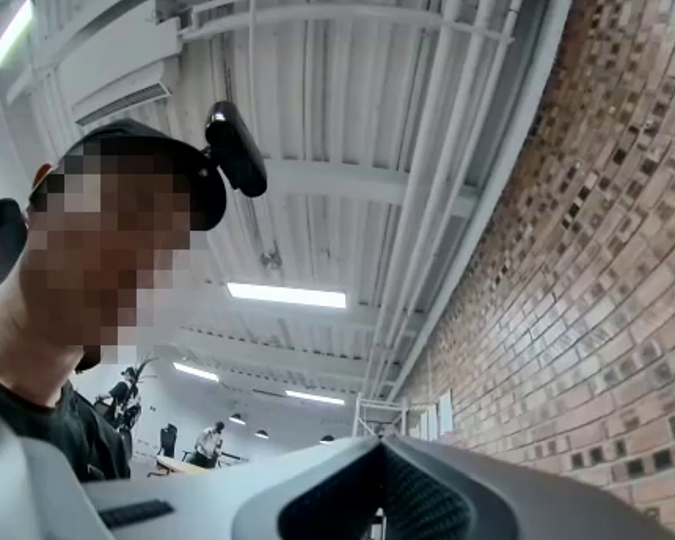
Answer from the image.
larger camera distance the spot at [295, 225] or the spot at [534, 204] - The spot at [295, 225].
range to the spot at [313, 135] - 1.84 meters.
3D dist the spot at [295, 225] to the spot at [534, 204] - 2.06 meters.
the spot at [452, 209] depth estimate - 1.64 meters.
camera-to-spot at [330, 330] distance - 3.60 meters.
